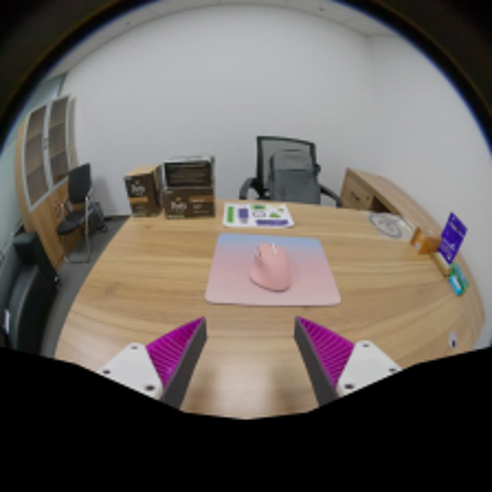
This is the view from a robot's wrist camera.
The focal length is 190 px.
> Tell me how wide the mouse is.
Approx. 7.8 centimeters
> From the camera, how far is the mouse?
Approx. 35.6 centimeters
